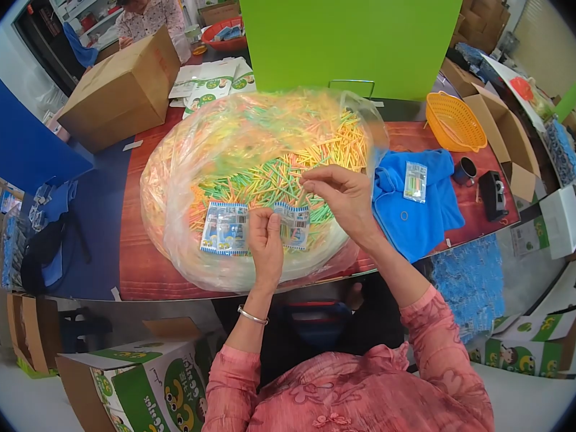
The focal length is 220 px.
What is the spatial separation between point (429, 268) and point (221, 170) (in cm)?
63.9

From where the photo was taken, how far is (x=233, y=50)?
66.7 centimetres

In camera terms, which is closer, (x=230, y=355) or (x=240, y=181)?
(x=230, y=355)

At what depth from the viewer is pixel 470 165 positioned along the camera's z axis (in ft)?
1.569

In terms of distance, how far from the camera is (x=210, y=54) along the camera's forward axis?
0.736 metres

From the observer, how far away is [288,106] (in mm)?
536

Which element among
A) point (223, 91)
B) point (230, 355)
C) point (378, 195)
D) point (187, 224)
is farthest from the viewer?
point (223, 91)

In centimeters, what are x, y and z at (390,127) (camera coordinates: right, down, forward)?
(31.6, -27.1, 59.7)

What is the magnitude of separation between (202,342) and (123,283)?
314mm

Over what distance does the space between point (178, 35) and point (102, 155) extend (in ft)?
1.903

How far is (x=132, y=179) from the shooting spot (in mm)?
570

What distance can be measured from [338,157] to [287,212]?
239 millimetres

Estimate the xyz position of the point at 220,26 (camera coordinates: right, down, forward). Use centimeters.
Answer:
(-30.0, -86.3, 69.9)

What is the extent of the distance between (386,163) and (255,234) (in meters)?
0.382

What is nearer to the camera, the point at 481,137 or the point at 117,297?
the point at 117,297

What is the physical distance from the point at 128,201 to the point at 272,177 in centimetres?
44.7

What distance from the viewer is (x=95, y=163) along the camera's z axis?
59.6cm

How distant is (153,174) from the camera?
476 mm

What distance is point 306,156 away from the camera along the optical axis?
1.728 feet

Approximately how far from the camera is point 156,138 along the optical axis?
2.007ft

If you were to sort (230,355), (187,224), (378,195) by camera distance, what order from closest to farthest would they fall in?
(230,355) → (187,224) → (378,195)

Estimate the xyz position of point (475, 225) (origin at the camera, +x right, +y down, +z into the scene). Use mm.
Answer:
(552, 26, 483)
